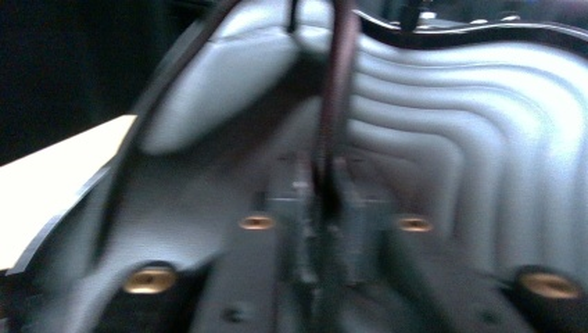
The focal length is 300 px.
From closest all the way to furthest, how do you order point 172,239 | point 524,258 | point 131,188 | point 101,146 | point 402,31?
point 524,258 < point 172,239 < point 131,188 < point 402,31 < point 101,146

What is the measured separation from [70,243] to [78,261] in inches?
0.57

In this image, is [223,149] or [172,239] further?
[223,149]

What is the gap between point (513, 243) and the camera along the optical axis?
0.441ft

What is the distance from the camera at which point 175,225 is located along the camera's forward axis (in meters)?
0.149

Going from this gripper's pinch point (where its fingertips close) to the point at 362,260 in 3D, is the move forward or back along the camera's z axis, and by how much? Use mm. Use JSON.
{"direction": "back", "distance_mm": 35}

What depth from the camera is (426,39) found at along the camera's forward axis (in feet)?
0.651

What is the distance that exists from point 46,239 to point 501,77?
26.7cm

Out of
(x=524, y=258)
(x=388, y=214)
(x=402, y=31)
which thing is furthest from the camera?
(x=402, y=31)

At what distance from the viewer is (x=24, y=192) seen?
346mm

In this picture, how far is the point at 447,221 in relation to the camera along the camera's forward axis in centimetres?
14.0

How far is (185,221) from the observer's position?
150mm

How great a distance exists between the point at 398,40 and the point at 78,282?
0.739ft

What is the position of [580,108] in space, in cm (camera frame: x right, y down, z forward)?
(15.9, -3.2, 16.6)

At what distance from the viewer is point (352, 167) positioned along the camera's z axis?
9.7 cm

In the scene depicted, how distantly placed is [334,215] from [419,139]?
0.108m

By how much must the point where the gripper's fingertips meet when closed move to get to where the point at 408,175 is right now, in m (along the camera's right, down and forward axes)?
(0.053, -0.001, 0.051)

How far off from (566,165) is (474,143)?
1.68 inches

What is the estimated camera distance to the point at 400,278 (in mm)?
66

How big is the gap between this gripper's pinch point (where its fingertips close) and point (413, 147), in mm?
85

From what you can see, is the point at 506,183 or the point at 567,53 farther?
the point at 567,53

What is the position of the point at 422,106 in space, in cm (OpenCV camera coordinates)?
(7.9, -3.7, 18.4)

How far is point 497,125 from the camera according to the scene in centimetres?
17.0

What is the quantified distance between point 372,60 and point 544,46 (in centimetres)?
10.4

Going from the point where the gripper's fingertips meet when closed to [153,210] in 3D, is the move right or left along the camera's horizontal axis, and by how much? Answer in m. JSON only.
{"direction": "left", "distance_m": 0.083}

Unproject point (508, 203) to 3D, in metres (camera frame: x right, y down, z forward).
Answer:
(0.106, 0.018, 0.148)

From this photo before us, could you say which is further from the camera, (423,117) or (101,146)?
(101,146)
